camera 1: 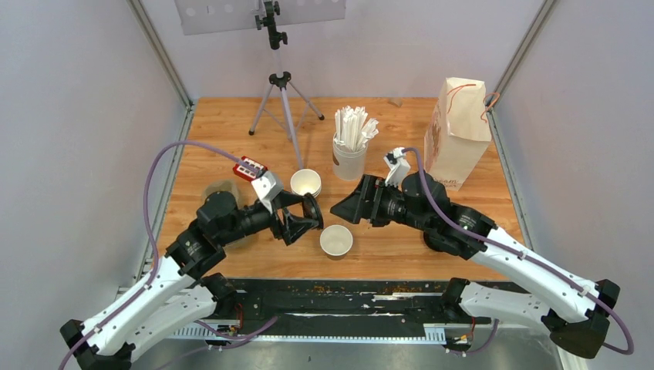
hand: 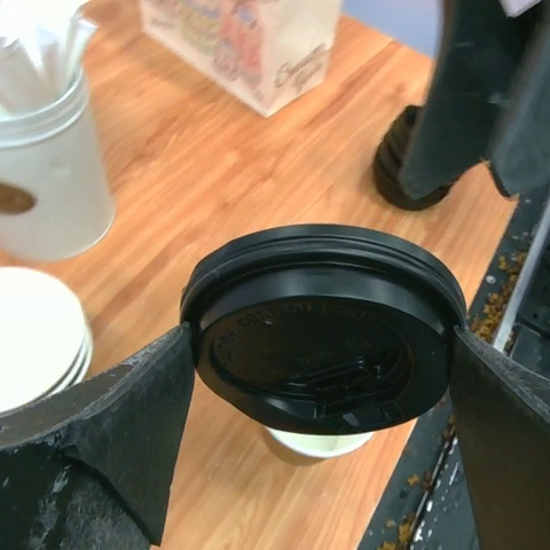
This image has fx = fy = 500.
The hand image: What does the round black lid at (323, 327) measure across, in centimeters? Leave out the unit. 7.1
